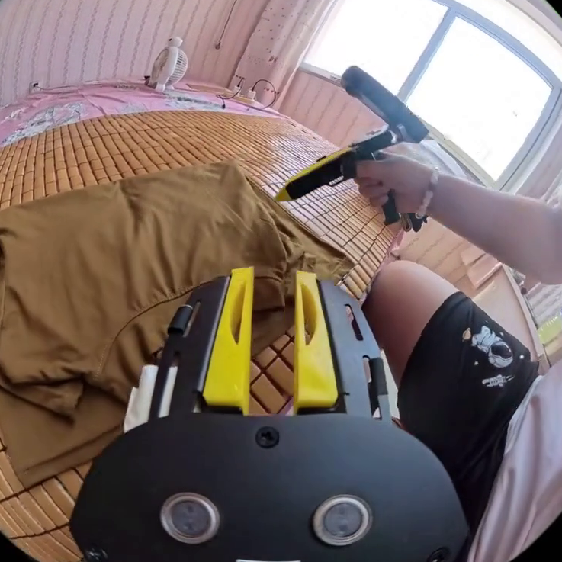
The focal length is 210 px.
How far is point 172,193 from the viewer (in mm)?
304

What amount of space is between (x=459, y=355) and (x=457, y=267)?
59.55 inches

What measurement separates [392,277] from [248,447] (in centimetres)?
41.2

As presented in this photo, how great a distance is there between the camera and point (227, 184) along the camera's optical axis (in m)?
0.366

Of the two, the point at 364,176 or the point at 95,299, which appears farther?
the point at 364,176

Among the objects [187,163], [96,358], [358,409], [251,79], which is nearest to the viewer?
[358,409]

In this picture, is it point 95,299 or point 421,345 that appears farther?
point 421,345

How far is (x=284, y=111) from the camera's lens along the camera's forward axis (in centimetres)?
146.5

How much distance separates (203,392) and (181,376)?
10 millimetres

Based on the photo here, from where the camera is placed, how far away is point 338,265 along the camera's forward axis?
1.142ft

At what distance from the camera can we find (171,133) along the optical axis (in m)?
0.452

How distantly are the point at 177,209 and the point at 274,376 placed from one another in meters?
0.263

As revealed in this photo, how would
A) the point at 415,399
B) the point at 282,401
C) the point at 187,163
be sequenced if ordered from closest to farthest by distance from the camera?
the point at 282,401, the point at 415,399, the point at 187,163

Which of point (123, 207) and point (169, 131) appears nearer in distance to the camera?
point (123, 207)

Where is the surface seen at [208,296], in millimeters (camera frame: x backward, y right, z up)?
(-96, -34, -7)

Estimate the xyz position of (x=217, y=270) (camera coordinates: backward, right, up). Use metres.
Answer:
(-0.256, -0.078, 0.013)

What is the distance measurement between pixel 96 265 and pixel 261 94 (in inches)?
70.98

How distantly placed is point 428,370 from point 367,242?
0.977 feet

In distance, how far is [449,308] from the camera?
275 millimetres

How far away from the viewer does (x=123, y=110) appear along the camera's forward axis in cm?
46.5

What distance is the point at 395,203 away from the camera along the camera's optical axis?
26.8 centimetres

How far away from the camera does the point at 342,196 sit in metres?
0.565

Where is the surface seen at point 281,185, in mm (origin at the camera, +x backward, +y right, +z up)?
(-467, 2, 220)
